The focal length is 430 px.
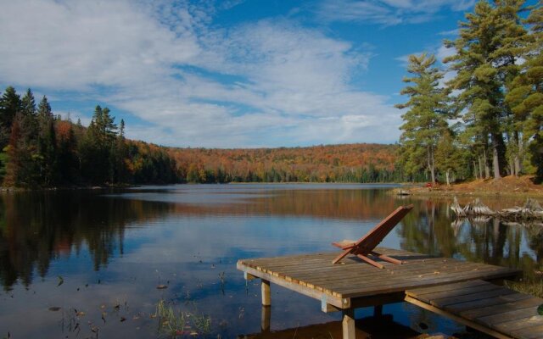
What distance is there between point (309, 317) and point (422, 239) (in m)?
11.3

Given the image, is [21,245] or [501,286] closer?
[501,286]

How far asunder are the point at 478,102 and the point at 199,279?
37408 millimetres

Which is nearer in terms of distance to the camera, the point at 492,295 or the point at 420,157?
the point at 492,295

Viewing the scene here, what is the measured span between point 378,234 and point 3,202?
3994cm

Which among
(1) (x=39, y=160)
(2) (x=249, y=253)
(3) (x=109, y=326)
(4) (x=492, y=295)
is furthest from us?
(1) (x=39, y=160)

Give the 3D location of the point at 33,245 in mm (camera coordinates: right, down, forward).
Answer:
(-9177, 2928, 16484)

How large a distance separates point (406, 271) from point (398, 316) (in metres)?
1.16

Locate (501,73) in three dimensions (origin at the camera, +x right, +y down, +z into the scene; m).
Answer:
(22.73, -9.54, 42.34)

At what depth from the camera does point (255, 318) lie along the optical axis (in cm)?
855

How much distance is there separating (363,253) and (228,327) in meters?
3.15

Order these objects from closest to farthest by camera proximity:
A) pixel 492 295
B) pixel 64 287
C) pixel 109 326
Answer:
pixel 492 295 < pixel 109 326 < pixel 64 287

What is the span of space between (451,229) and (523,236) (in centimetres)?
339

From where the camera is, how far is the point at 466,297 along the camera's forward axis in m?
6.62

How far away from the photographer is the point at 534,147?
105ft

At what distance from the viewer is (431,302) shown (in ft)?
21.2

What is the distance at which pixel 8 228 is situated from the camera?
20875 mm

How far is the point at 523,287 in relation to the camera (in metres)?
9.23

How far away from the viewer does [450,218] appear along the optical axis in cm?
2572

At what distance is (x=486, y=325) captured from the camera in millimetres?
5445

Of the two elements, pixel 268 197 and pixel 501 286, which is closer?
pixel 501 286

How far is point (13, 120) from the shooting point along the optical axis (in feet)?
226

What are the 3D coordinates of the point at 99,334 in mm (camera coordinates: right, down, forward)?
(-3069, 2948, 7637)
